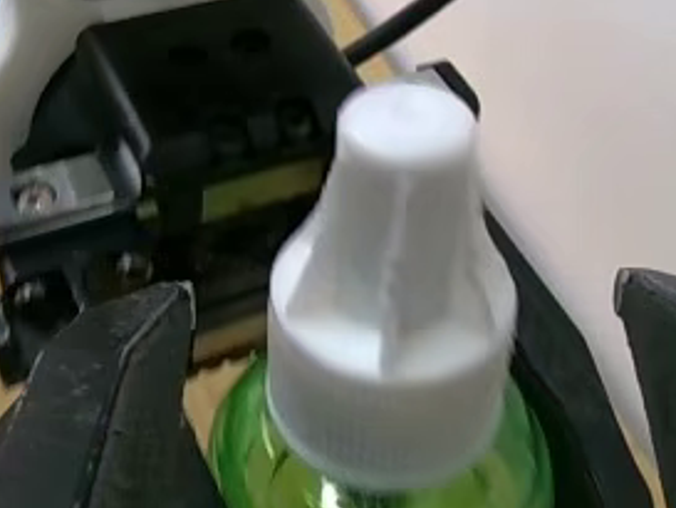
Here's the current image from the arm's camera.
Pixel x=459, y=249 and pixel x=30, y=246: how much farther off is the second one? Roughly is fine. -> Approximately 0.04 metres
i need the depth for pixel x=303, y=249
Roughly is fine. -> Approximately 0.10 metres
So how far away from us is pixel x=127, y=372 in this picture? Roughly is fine. -> Approximately 0.08 metres
